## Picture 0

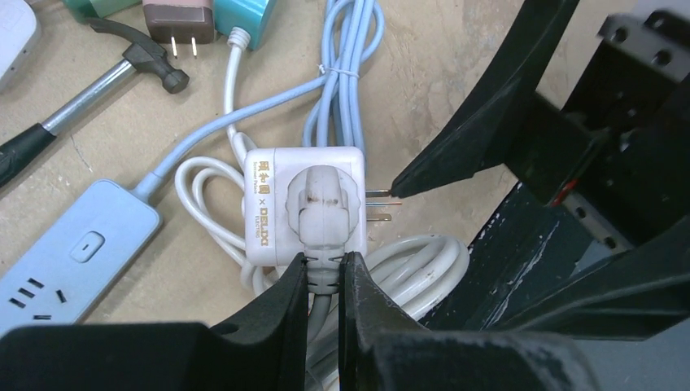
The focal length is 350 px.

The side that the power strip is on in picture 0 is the left.
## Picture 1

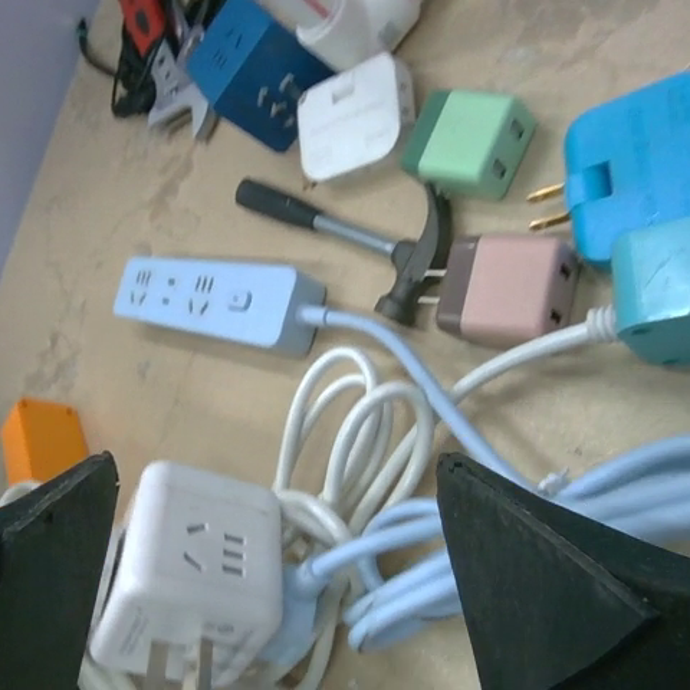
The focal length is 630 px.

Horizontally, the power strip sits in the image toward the left.
